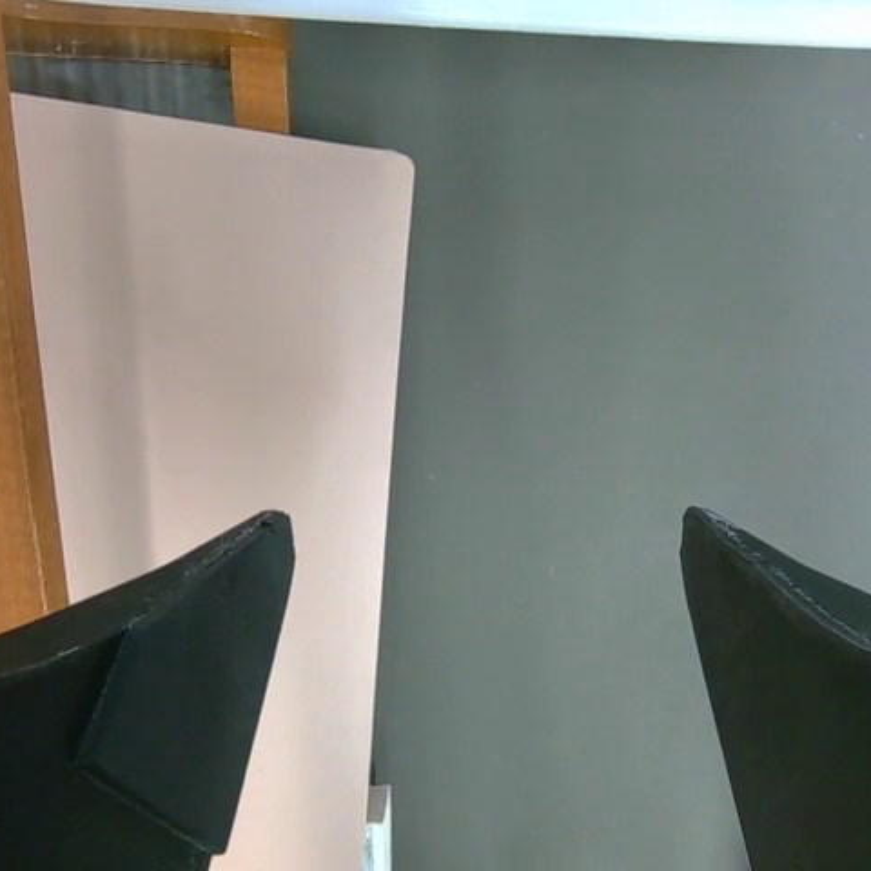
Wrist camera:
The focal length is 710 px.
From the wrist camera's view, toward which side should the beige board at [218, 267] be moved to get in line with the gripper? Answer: Right.
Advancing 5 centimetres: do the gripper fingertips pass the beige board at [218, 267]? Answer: No.
